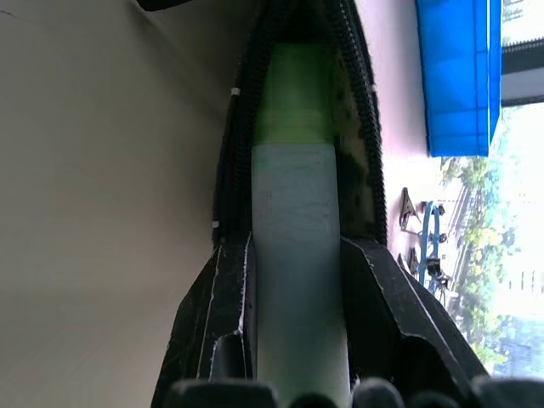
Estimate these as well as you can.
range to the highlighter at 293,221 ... 8.3 cm
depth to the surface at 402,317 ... 5.8 cm
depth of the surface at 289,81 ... 8.6 cm
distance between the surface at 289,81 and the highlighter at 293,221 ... 3.6 cm
